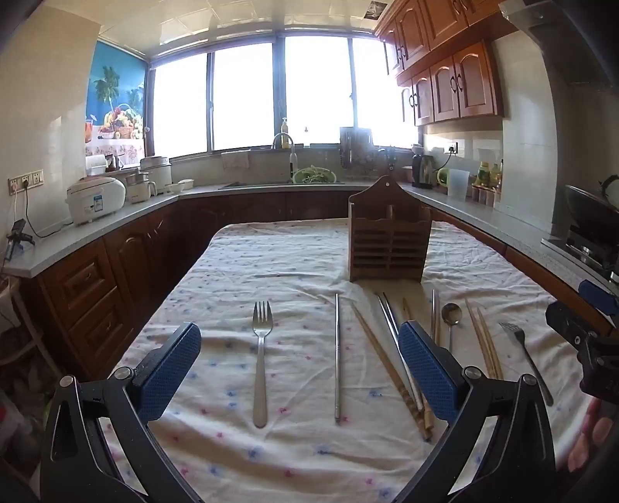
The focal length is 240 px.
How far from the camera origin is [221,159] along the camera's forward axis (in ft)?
5.33

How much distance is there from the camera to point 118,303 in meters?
0.82

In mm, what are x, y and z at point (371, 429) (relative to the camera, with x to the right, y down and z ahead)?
(64, 153, 159)

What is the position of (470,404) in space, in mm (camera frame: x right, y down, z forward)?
(51, 44, 46)

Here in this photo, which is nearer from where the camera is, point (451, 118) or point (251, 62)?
point (451, 118)

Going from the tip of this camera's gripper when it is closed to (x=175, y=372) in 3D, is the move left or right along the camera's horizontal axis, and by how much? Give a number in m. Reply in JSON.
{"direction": "left", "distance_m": 0.049}

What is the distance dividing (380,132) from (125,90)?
6.877 feet

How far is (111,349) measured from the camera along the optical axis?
0.74 meters

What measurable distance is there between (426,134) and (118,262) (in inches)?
89.24

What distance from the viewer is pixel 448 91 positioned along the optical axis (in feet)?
3.35

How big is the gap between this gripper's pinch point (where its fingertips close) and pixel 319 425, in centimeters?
12.2

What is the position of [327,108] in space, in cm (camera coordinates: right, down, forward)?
(23.3, -114.4, 162.6)

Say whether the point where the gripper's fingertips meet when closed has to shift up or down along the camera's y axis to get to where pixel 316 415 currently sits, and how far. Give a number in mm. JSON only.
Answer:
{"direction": "down", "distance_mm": 110}

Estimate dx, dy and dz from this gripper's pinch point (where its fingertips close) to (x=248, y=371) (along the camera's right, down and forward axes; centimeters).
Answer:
(-5.2, 8.9, 9.8)

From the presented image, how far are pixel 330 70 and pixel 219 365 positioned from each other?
81.50 inches

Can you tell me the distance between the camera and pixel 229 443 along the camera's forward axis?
0.478 ft

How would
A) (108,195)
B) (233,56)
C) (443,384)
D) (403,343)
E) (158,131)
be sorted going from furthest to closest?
(158,131)
(233,56)
(108,195)
(403,343)
(443,384)

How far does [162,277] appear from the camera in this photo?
1.17m

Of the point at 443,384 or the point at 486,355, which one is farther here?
the point at 486,355

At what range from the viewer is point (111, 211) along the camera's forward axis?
925 millimetres

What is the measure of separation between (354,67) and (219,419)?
2.18 meters

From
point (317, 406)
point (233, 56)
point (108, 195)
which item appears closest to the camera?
point (317, 406)

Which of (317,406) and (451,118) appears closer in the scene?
(317,406)

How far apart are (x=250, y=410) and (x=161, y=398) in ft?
0.48

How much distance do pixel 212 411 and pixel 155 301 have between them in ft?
3.83

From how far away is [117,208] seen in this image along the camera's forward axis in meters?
0.95

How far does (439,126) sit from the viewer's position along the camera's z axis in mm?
1386
